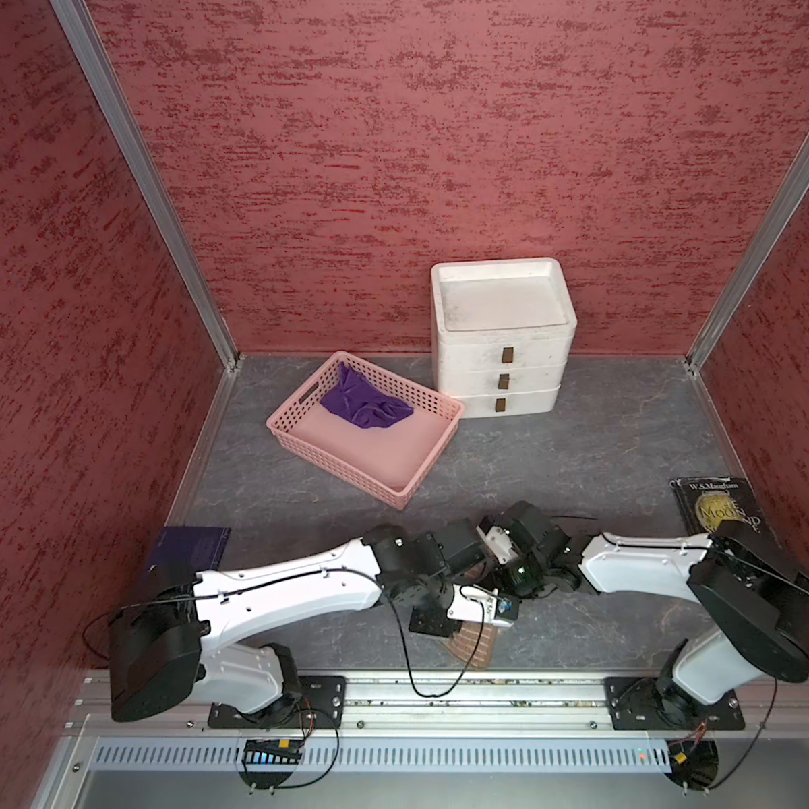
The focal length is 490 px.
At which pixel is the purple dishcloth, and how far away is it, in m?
(356, 400), 1.100 m
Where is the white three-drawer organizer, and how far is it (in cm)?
(499, 360), 97.8 cm
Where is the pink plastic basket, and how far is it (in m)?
(391, 462), 1.039 m
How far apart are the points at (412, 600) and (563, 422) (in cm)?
65.1
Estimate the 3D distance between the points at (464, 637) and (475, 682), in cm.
6.8
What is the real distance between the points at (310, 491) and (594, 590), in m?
0.589
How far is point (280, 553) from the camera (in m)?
0.912
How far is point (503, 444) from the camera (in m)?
1.073
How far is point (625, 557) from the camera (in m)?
0.588
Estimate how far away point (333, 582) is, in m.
0.498
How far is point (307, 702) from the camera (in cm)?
74.6
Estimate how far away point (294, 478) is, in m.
1.009
